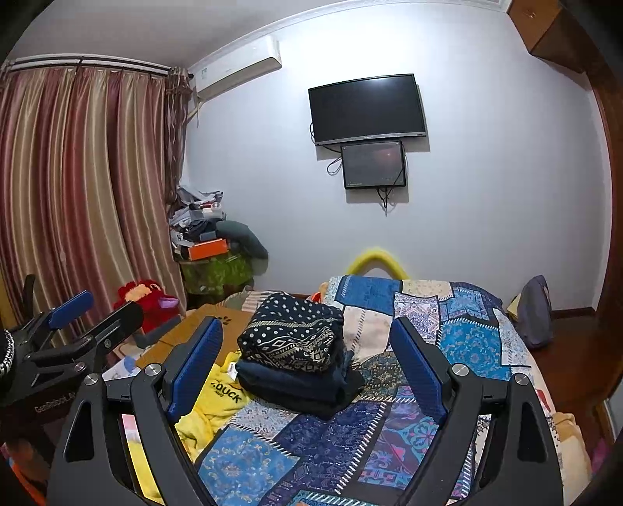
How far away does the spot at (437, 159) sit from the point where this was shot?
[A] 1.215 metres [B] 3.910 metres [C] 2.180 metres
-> [A]
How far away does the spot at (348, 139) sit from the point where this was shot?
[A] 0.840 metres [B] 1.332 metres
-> [B]
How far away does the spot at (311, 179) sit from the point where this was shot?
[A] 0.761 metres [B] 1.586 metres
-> [B]
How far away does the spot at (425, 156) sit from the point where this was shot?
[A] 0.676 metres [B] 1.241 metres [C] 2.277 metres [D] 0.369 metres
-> [B]
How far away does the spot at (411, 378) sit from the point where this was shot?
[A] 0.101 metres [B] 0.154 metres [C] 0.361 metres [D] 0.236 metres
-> [A]
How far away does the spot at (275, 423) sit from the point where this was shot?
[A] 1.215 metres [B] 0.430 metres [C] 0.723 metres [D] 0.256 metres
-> [B]
